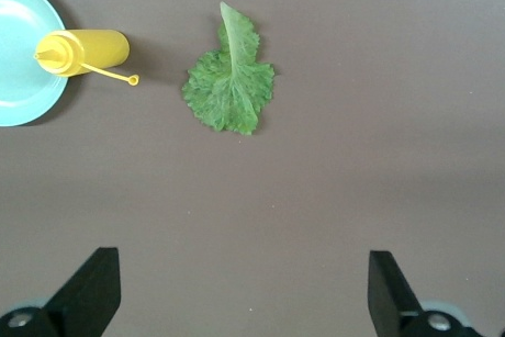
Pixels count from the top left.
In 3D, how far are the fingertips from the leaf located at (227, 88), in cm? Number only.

40.9

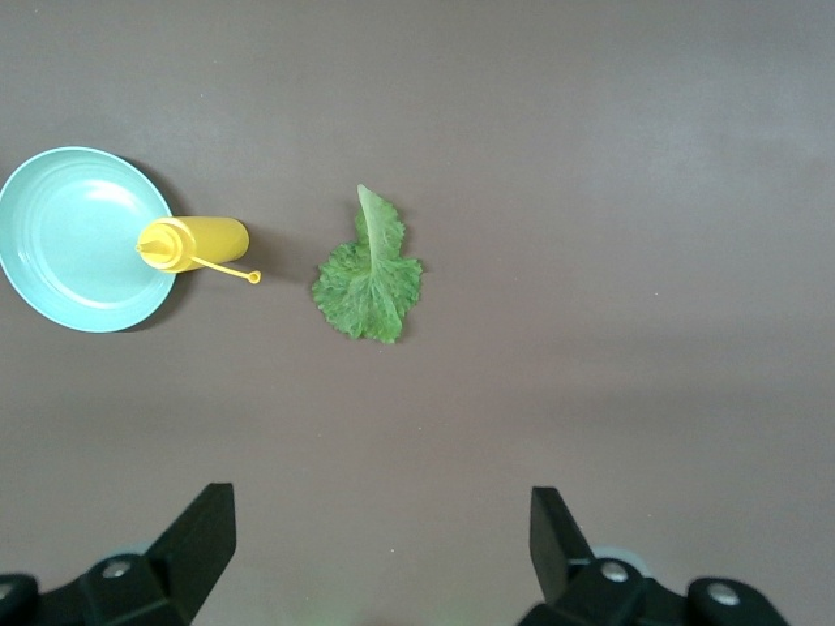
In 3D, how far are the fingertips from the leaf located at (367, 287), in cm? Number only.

40.9

